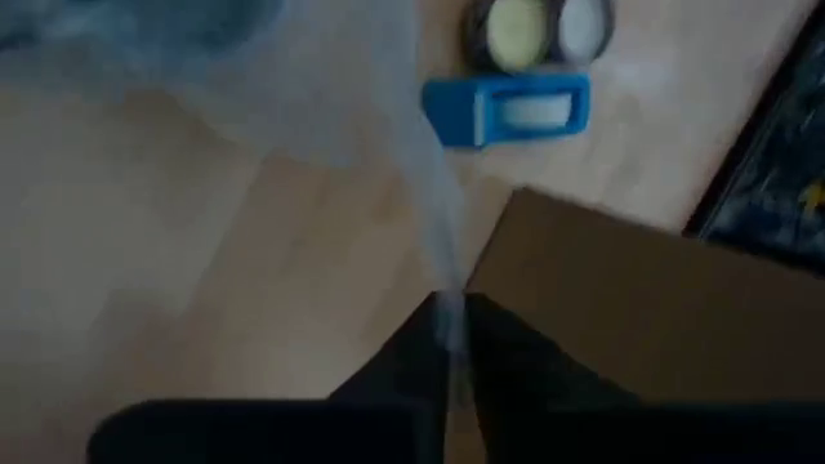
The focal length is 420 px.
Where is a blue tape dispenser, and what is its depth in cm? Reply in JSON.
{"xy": [485, 111], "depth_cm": 26.9}
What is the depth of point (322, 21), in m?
0.260
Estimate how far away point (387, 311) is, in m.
0.347
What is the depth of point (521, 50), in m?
0.296
